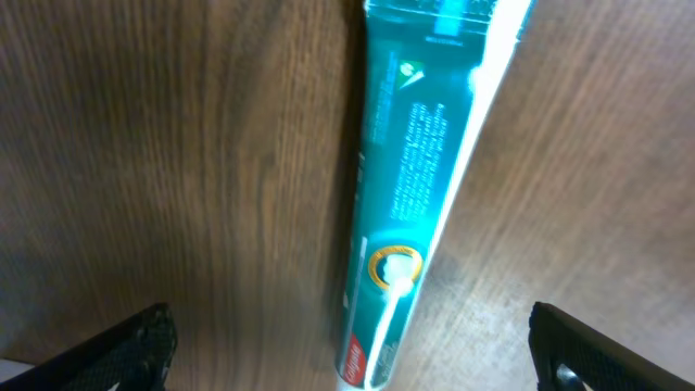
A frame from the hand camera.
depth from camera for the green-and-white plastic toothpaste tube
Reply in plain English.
The green-and-white plastic toothpaste tube sits about 7.6 centimeters away.
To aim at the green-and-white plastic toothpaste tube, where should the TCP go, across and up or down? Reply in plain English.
I'd say 2.1 centimeters to the right and 7.0 centimeters up.
